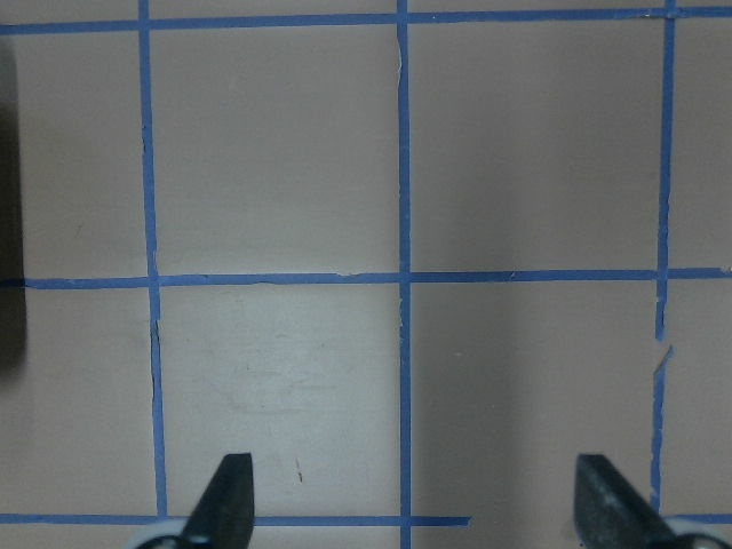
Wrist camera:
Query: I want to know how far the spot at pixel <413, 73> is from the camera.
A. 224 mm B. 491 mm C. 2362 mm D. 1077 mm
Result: B.
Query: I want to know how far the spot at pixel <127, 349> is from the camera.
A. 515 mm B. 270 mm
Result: A.
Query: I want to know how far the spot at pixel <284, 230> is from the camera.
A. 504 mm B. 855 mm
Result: A.
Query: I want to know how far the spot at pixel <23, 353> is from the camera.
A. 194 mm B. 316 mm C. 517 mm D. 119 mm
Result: C.
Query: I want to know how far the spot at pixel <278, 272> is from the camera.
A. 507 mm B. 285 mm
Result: A.
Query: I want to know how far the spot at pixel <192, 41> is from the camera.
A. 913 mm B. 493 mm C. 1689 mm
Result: B.
